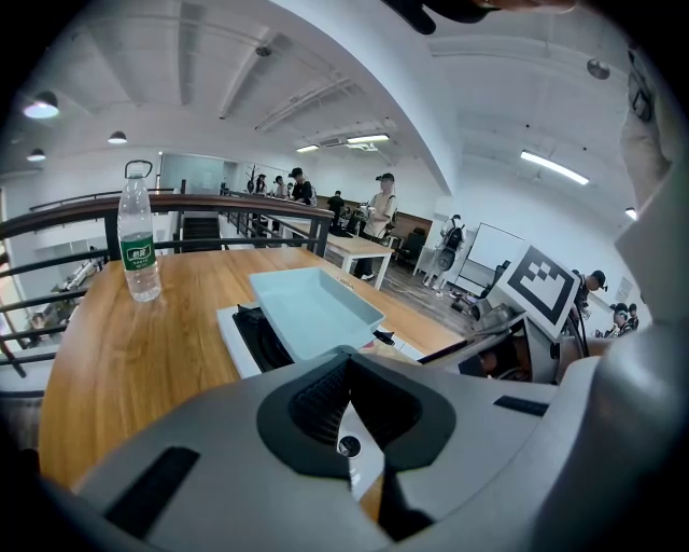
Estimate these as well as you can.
Input: Say which is more distant from the camera: point 207,177 or the spot seen at 311,308.
Output: point 207,177
Input: Point 384,156 farther than point 490,299 by, in m? Leave out the unit.
Output: 3.66
Input: Estimate depth: point 213,151. Use m. Leave out the unit.
Output: 3.53
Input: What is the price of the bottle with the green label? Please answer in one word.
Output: Unknown
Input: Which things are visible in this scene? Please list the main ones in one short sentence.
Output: The scene includes a bottle, a pale blue tray, tables, a railing, a whiteboard, a black-and-white square marker, ceiling lights and several people.
Input: Tell me how far into the scene point 353,327 sits, measured from the camera. Use m. Leave out the unit.
Output: 0.26
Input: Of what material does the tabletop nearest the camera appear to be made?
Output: The tabletop appears to be made of wood or a wood-effect material.
